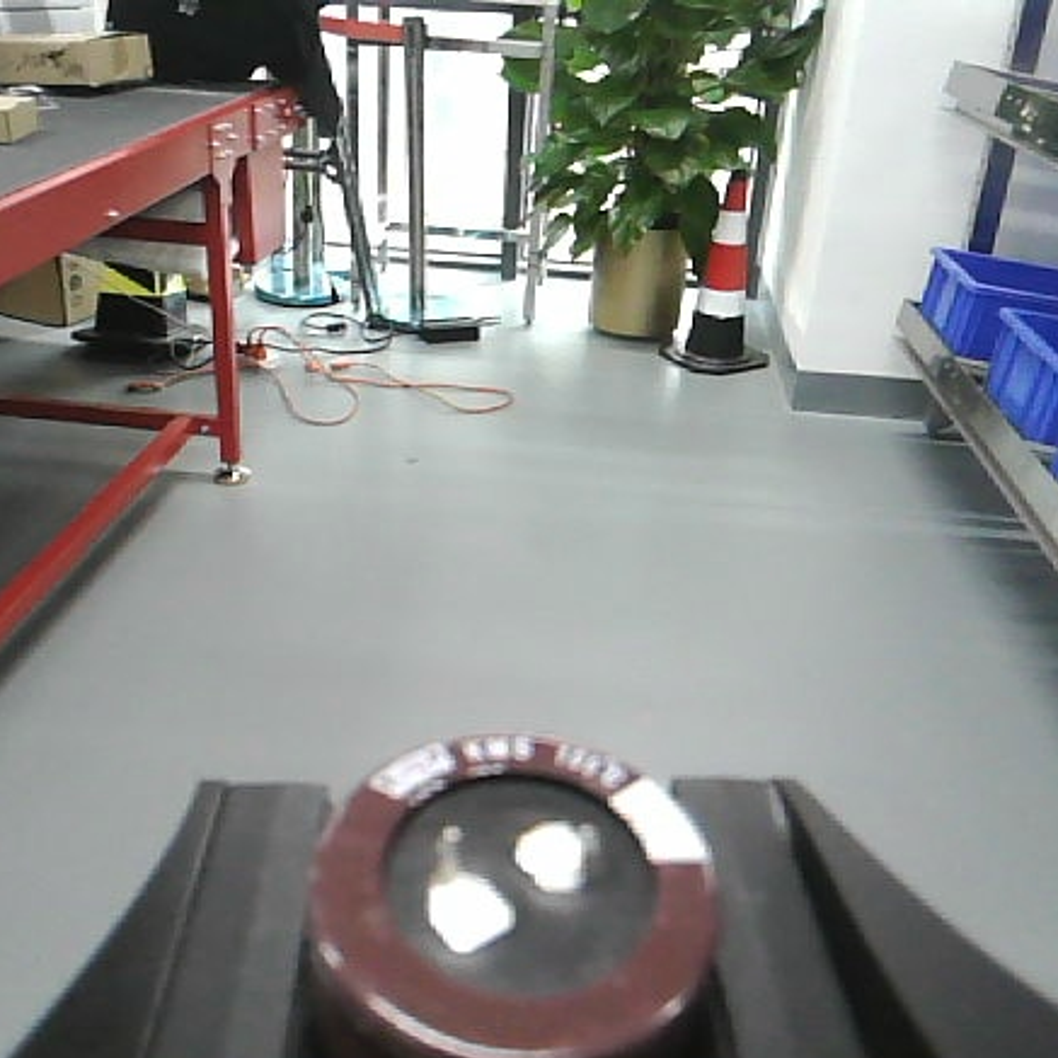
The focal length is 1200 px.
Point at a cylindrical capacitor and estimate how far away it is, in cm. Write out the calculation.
Pixel: (514, 901)
Opposite edges: (313, 947), (713, 947)
Apparent size = 713 − 313 = 400 px
True size ≈ 2.9 cm
Depth = focal length × true size / apparent size = 1200 × 2.9 / 400 = 8.7 cm
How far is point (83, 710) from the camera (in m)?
1.886
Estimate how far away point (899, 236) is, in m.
2.744
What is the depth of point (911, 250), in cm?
275.2
